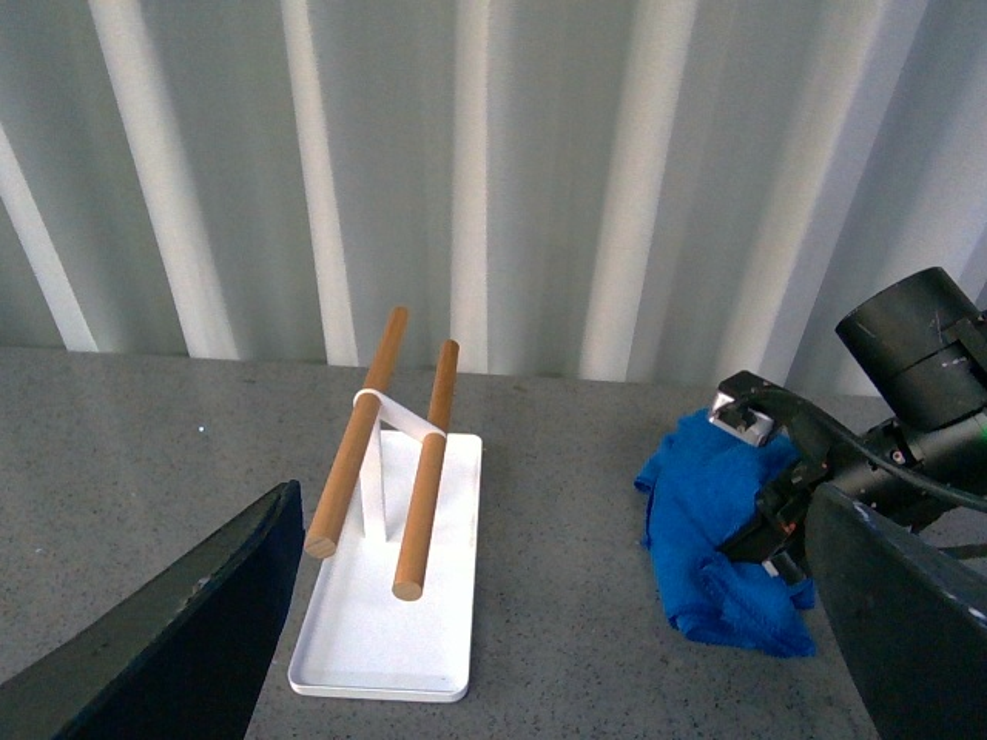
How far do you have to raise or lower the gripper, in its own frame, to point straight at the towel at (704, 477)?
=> down: 21.0 cm
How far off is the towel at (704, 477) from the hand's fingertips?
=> 36.7 cm
